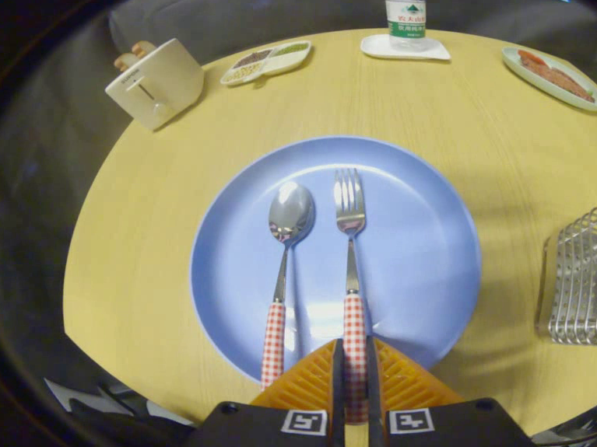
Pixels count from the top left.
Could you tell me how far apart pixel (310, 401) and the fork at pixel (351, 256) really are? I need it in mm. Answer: 114
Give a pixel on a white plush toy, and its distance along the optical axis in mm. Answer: no white plush toy visible
